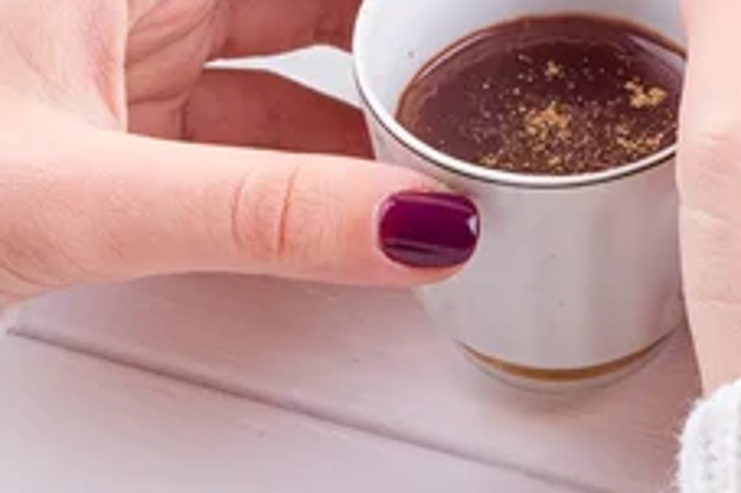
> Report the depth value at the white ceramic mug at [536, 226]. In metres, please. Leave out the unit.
0.474
